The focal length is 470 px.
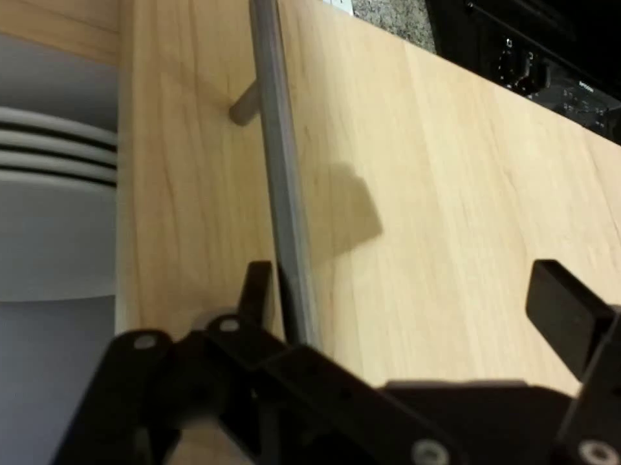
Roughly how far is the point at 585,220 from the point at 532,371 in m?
0.17

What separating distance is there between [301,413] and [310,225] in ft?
0.37

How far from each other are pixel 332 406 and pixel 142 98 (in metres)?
0.13

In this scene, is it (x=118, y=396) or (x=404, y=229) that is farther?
(x=404, y=229)

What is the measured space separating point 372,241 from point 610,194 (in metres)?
0.33

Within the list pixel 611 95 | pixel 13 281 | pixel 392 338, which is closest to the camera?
pixel 392 338

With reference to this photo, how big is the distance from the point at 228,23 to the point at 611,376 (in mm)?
185

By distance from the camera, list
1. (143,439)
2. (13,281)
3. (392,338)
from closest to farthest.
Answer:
(143,439) < (392,338) < (13,281)

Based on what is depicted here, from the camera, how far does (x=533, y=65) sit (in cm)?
89.0

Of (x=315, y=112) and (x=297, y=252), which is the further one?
(x=315, y=112)

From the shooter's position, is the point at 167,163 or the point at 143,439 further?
the point at 167,163

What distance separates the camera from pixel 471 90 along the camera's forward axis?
31.3 cm

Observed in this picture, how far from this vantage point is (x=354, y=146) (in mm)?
224

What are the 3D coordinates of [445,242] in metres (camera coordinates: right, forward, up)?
(0.070, 0.244, -0.005)

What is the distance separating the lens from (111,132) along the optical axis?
0.697 feet

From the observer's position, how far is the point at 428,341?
0.21 metres

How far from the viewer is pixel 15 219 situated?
22.3 centimetres

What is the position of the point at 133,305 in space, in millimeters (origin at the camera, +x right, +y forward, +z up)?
(-52, 141, -22)

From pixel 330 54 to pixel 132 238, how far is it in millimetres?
140

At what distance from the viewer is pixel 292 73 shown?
0.699ft

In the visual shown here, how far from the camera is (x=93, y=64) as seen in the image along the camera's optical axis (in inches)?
7.51

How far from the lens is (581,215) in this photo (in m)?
0.37

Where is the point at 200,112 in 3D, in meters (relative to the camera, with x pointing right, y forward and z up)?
(-0.041, 0.178, 0.045)
